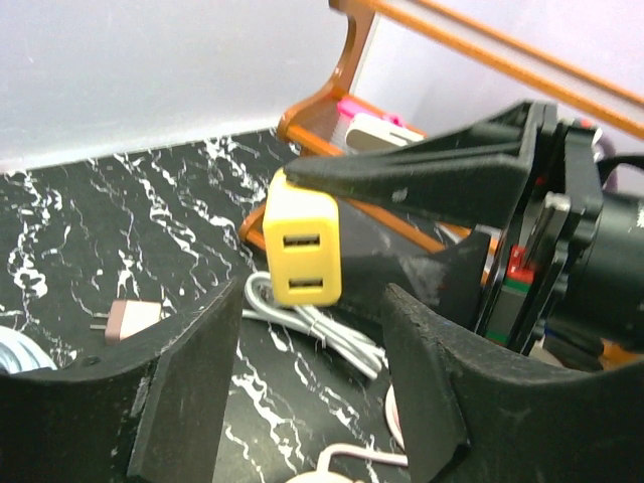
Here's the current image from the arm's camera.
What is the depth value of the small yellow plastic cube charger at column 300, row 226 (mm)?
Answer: 131
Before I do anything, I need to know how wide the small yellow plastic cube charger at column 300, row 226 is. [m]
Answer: 0.025
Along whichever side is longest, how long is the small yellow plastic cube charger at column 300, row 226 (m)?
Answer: 0.043
